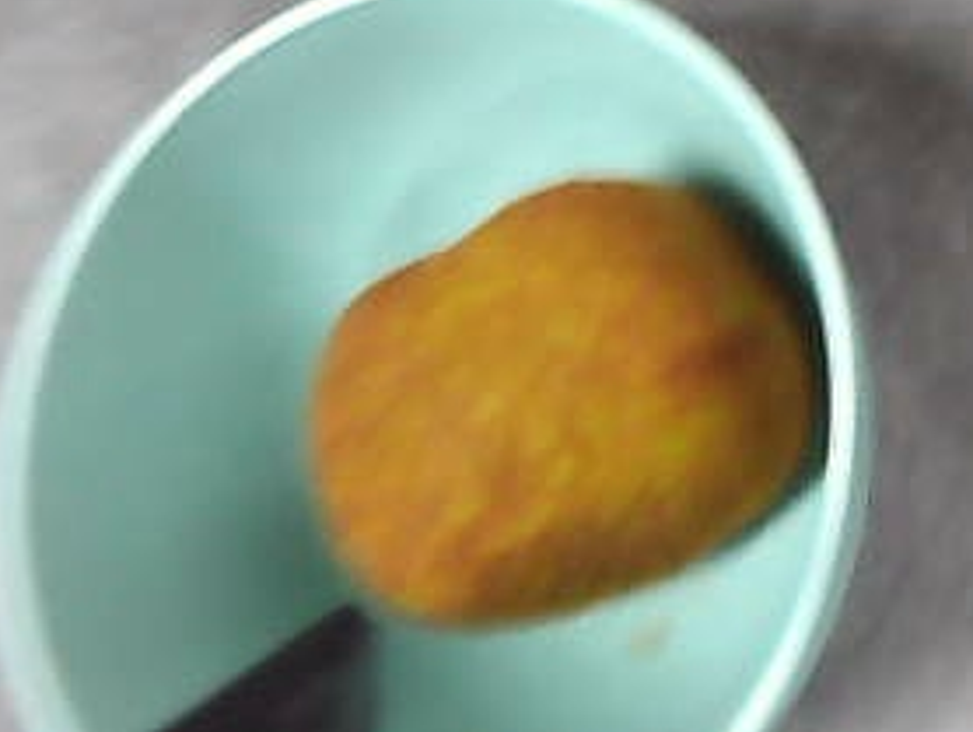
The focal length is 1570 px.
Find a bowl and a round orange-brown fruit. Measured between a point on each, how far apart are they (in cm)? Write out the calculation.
Bowl: pixel (411, 103), depth ≈ 22.6 cm
Round orange-brown fruit: pixel (572, 394), depth ≈ 19.9 cm
Offset across the image ≈ 4.7 cm
Depth offset = 22.6 − 19.9 = 2.7 cm
Distance = √(offset across the image² + depth offset²) = √(4.7² + 2.7²) = 5.4 cm
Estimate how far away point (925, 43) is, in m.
0.240
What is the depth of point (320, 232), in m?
0.237
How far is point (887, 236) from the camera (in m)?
0.236
